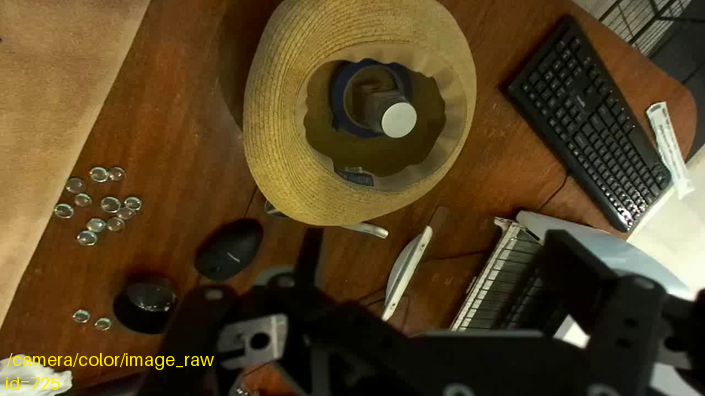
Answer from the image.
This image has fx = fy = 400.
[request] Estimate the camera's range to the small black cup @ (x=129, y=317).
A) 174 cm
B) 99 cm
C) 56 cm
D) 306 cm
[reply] C) 56 cm
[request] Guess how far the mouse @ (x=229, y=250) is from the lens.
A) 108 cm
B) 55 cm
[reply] B) 55 cm
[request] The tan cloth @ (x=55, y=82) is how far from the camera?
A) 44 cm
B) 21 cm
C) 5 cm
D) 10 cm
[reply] A) 44 cm
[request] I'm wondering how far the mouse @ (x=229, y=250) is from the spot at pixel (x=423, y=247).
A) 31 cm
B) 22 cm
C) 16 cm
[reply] A) 31 cm
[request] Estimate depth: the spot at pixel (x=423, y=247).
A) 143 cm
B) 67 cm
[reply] B) 67 cm
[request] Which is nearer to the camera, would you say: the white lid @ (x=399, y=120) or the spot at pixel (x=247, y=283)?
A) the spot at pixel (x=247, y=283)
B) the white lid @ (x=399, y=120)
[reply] B) the white lid @ (x=399, y=120)
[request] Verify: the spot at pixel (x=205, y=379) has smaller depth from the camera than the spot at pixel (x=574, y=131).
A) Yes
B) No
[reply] A) Yes
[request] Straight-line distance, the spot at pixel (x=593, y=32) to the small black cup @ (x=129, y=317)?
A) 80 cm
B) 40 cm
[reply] A) 80 cm
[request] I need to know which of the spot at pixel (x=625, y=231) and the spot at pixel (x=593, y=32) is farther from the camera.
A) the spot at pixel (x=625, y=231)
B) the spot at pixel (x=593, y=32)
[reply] A) the spot at pixel (x=625, y=231)
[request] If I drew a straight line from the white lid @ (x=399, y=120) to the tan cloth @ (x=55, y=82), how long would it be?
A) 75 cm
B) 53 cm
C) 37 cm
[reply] C) 37 cm
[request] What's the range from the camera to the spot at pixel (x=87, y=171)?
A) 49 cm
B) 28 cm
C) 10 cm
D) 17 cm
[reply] A) 49 cm
